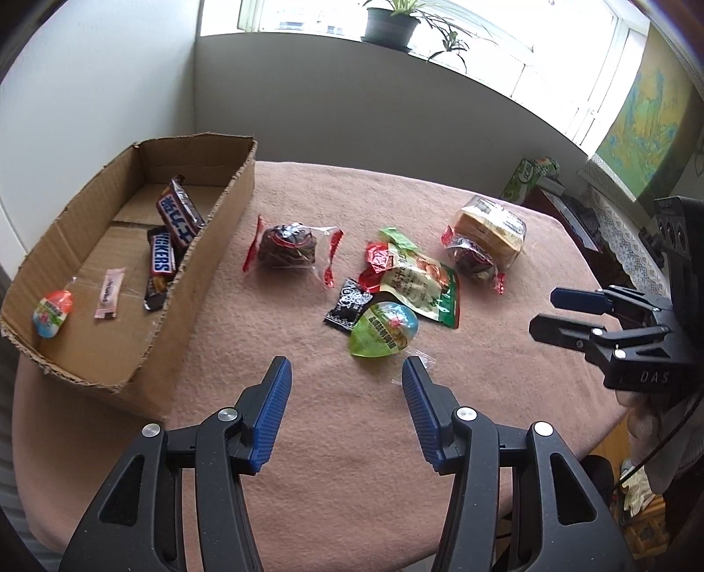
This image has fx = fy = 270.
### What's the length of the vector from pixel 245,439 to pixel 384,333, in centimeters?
About 12.7 centimeters, straight-line.

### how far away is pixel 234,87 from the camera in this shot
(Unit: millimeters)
Close to 503 millimeters.

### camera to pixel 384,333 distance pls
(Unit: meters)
That's 0.181 meters.

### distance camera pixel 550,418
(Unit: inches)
Depth: 6.9 inches.

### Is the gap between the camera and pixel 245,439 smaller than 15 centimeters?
Yes

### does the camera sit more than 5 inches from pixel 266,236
Yes

